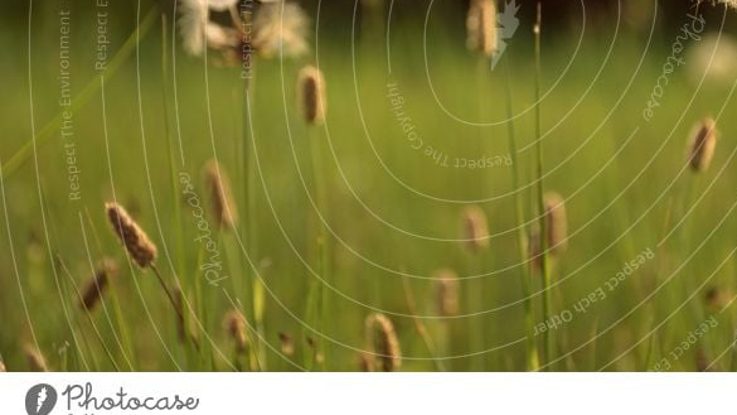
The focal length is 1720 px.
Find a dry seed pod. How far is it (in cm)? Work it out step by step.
Position in the image: (131, 236)
Edge pixels: (107, 203), (150, 264)
Span in pixels = √((150 - 107)² + (264 - 203)²) = 75 px
True span ≈ 2.1 cm
Distance from the camera = focal length · true span / span in pixels = 1720 · 2.1 / 75 = 48.2 cm
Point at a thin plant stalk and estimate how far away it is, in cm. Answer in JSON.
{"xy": [514, 174], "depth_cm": 51.6}
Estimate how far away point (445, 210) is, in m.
0.77
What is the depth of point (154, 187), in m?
0.76
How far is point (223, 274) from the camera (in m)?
0.58
